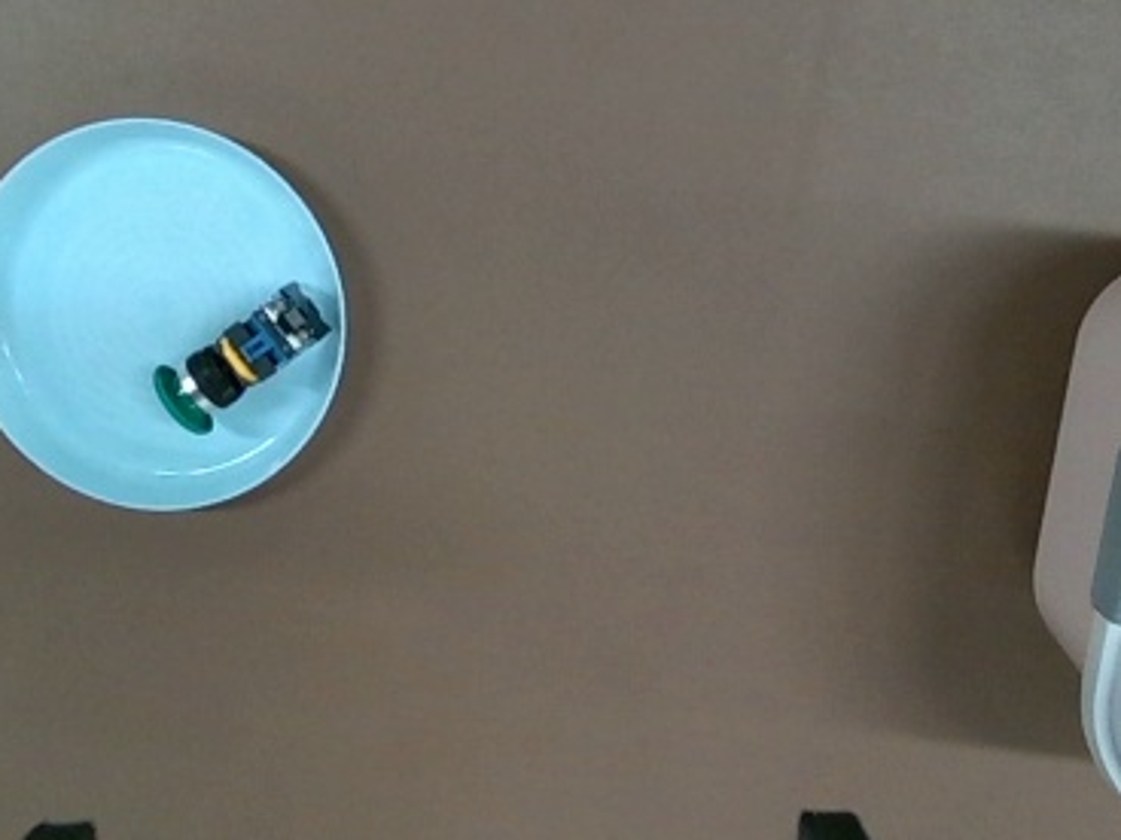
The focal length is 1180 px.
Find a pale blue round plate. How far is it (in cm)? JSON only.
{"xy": [138, 232], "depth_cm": 56.0}
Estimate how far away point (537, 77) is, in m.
0.541
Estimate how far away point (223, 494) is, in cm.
56.2
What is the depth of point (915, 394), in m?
0.559
